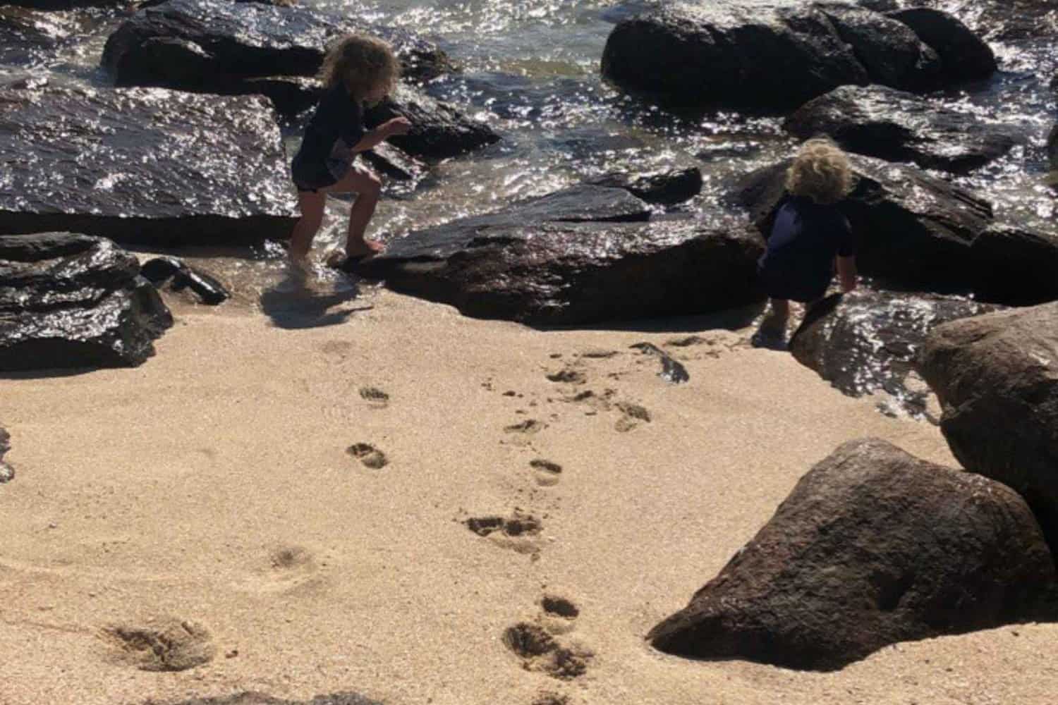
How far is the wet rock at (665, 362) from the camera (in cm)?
586.7
